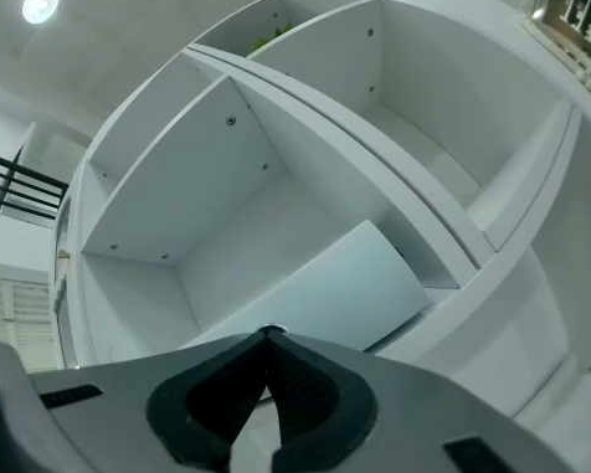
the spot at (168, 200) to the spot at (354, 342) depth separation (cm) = 18.2
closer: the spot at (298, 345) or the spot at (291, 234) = spot at (298, 345)
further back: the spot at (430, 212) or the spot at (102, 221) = spot at (102, 221)
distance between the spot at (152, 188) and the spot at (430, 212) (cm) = 33.7
